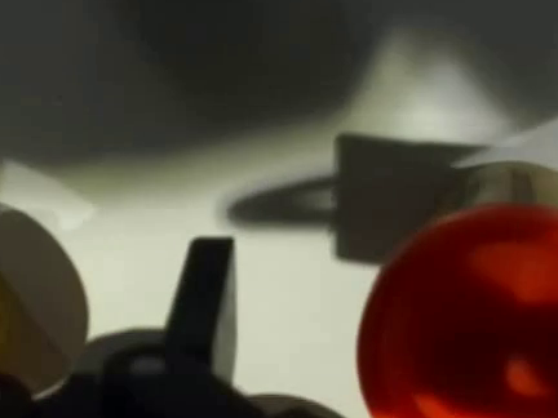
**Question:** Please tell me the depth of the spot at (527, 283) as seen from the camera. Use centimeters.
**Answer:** 14.7

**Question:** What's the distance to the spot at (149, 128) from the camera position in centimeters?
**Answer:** 21.1

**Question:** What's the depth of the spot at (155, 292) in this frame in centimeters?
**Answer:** 22.4

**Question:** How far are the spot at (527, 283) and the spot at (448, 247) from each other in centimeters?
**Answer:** 1.3

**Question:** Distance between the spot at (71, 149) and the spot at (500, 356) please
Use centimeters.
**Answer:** 11.1

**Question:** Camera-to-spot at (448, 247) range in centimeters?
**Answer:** 14.9

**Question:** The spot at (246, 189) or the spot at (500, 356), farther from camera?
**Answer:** spot at (246, 189)

